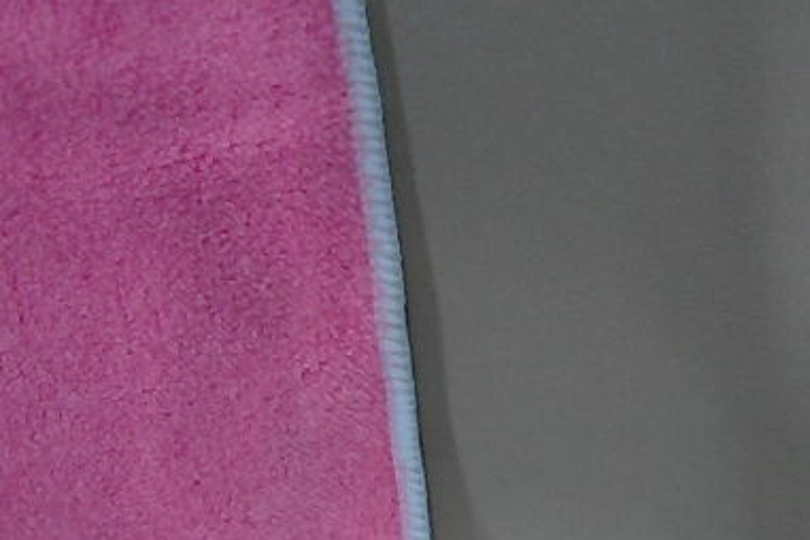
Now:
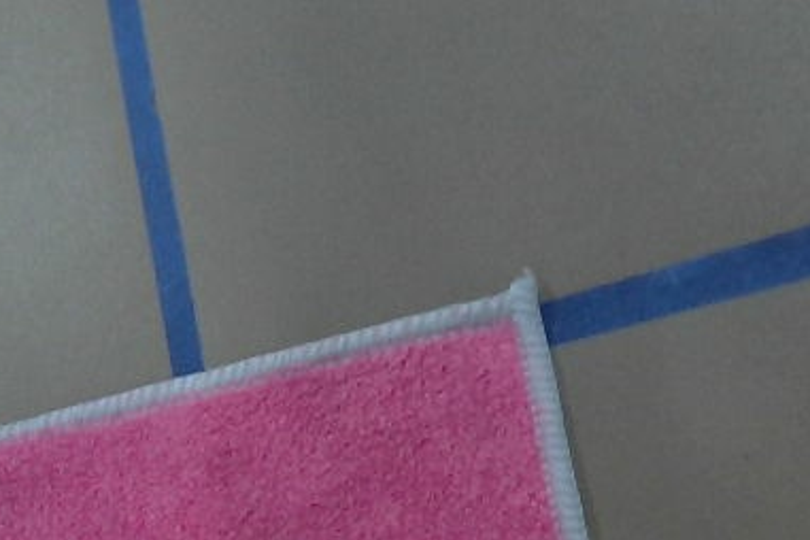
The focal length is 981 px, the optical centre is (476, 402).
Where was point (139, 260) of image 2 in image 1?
out of view
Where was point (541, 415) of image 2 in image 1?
out of view
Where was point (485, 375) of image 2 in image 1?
out of view
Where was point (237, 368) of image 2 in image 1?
out of view
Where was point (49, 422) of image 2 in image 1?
out of view
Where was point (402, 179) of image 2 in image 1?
out of view
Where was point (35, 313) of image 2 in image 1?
out of view
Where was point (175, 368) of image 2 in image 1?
out of view
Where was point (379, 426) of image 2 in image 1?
out of view
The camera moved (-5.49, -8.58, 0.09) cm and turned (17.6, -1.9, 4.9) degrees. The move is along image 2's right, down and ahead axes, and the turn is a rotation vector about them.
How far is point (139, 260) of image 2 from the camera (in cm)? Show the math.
Same point in image 1: out of view, so can't triangulate
Estimated depth ≈ 26.2 cm
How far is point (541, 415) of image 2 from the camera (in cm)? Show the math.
Same point in image 1: out of view, so can't triangulate
Estimated depth ≈ 21.6 cm
